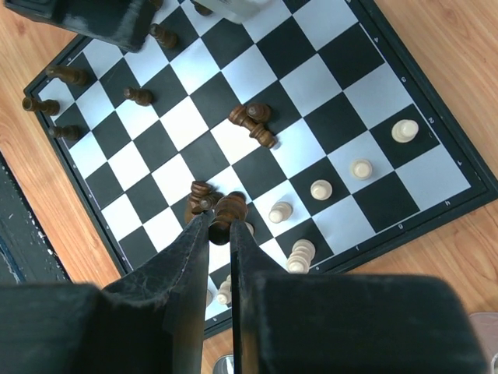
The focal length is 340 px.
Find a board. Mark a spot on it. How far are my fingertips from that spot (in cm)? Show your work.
Where the fingertips would meet: at (219, 225), depth ≈ 14.9 cm
Board: at (315, 60), depth ≈ 25.8 cm
Forward = object depth − fingertip depth = 25.8 − 14.9 = 10.9 cm
Right of the fingertips ≈ 7.0 cm
Down from the fingertips ≈ -11.5 cm
Distance = √(forward² + right² + down²) = √(10.9² + 7.0² + (-11.5)²) = 17.3 cm
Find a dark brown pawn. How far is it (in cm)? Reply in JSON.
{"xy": [47, 107], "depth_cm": 33.5}
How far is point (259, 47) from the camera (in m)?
0.271
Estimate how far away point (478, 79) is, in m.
0.242
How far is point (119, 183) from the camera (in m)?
0.326
